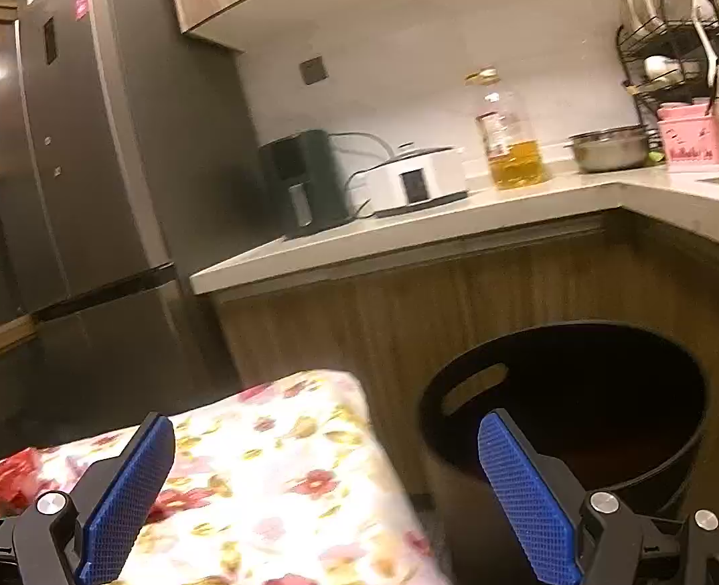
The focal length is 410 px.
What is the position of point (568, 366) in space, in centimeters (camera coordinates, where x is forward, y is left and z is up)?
(35.9, -20.2, -6.9)

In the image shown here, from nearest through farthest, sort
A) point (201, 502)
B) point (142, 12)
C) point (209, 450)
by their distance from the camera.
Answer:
1. point (201, 502)
2. point (209, 450)
3. point (142, 12)

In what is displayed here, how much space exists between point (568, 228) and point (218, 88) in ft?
3.717

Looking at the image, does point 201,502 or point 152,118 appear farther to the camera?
point 152,118

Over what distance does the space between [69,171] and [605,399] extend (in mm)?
1172

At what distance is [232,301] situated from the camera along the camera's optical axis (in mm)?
978

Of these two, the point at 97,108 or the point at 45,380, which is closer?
the point at 97,108

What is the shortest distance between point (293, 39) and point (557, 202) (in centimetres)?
110.3

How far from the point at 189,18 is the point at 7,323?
46.35 inches

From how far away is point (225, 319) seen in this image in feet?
3.285

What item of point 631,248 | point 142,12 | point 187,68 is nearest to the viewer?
point 631,248

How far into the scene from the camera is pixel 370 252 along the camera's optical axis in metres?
0.836

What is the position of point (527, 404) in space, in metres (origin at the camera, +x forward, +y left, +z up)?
(0.379, -0.169, -0.109)

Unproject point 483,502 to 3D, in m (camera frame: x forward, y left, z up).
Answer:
(0.196, -0.069, -0.112)

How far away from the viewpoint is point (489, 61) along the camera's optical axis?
1.141 m

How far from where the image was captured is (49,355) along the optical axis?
43.43 inches

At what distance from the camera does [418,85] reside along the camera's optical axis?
122.5cm

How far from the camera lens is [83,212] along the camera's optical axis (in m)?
0.861

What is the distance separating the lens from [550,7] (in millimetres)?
1017

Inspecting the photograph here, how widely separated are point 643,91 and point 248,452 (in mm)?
1441

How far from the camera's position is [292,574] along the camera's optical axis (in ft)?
0.795

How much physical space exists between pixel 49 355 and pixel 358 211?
1157 mm

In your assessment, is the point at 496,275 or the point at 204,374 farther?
the point at 204,374
